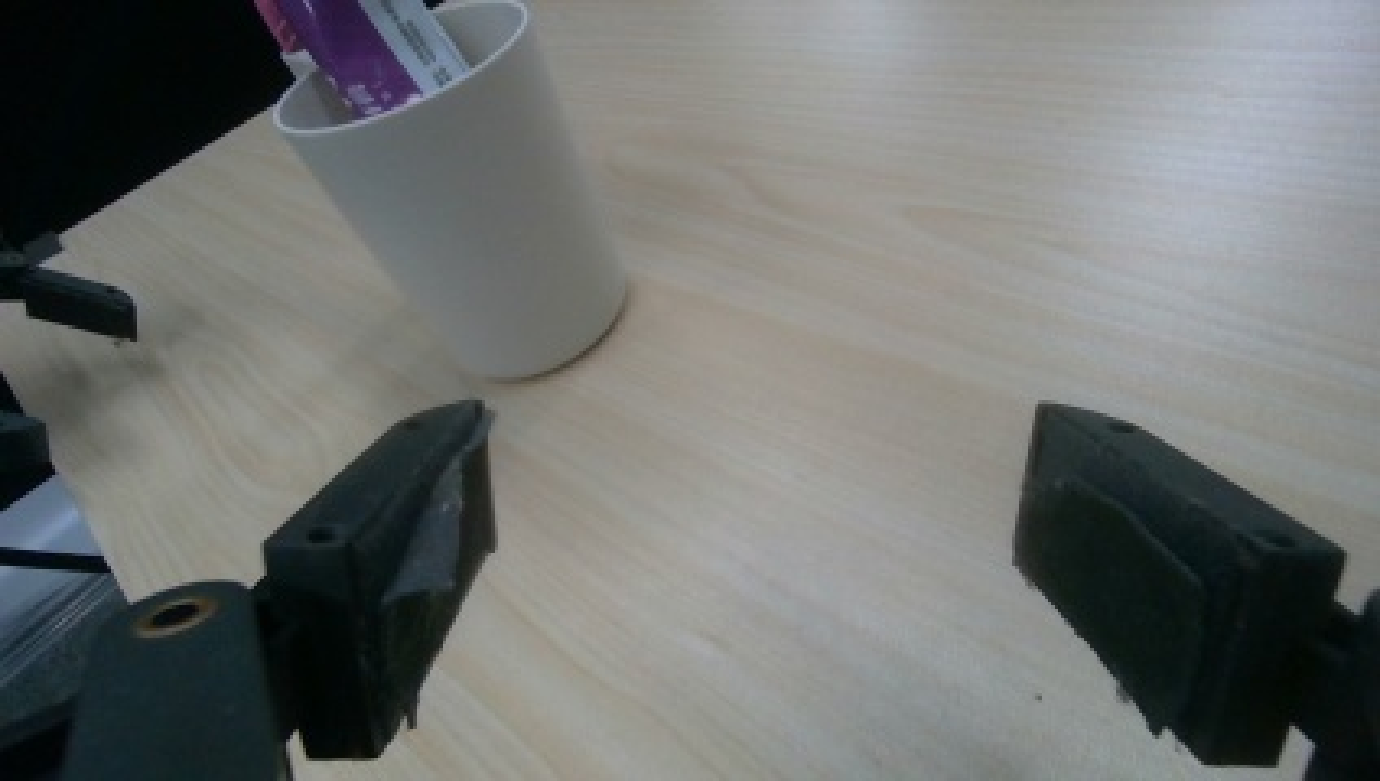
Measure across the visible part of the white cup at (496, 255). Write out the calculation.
Physical span ≈ 8.9 cm
Opposite edges: (418, 101), (553, 365)
Apparent span = √((553 − 418)² + (365 − 101)²) = 297 px
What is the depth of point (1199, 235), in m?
0.205
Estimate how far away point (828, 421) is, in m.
0.197
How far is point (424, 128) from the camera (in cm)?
17.4
